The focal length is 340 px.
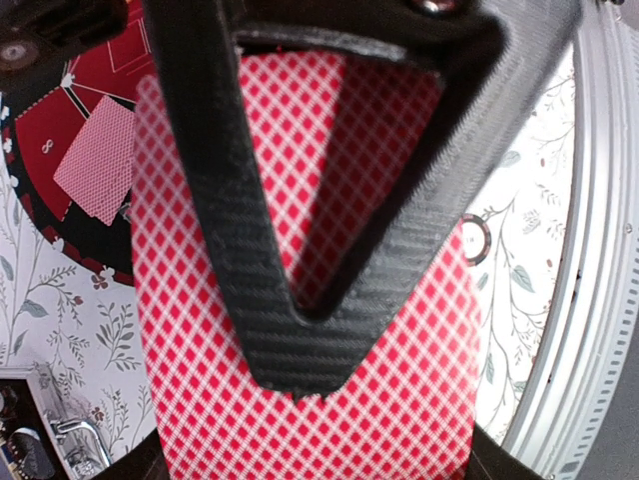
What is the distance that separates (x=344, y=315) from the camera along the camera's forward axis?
1.94 inches

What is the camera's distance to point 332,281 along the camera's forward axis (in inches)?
2.13

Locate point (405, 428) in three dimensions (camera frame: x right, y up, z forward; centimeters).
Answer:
(1.7, -3.6, 5.5)

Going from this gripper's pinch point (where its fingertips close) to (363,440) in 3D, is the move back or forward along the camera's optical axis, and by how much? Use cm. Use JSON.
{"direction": "back", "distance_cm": 3.9}

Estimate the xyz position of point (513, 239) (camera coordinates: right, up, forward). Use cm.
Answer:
(16.1, -0.3, 24.7)

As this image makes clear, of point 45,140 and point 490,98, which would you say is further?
point 45,140

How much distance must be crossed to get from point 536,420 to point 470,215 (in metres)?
0.213

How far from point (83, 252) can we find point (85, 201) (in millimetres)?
42

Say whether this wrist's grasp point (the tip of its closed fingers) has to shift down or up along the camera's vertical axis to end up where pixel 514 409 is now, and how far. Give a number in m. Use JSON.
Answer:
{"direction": "down", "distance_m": 0.106}

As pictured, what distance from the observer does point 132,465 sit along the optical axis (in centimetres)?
5.2

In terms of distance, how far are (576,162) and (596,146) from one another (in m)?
0.039

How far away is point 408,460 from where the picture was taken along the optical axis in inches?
2.15

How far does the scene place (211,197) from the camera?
43mm

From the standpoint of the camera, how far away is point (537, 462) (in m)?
0.244

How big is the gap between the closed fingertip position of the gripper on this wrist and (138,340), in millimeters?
208

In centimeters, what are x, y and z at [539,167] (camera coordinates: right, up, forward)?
(19.3, 5.9, 24.8)

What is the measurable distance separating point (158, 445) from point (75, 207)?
0.835 ft

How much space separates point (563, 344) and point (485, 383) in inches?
3.49

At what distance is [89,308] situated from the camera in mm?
239

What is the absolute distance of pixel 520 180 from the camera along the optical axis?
0.813 feet

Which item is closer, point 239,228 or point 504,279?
point 239,228

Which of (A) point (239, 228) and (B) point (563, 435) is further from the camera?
(B) point (563, 435)

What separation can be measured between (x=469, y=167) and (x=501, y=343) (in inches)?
10.31

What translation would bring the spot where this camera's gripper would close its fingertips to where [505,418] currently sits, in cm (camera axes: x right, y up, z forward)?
(17.1, -11.4, 15.2)

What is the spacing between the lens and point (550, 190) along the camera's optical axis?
248 millimetres
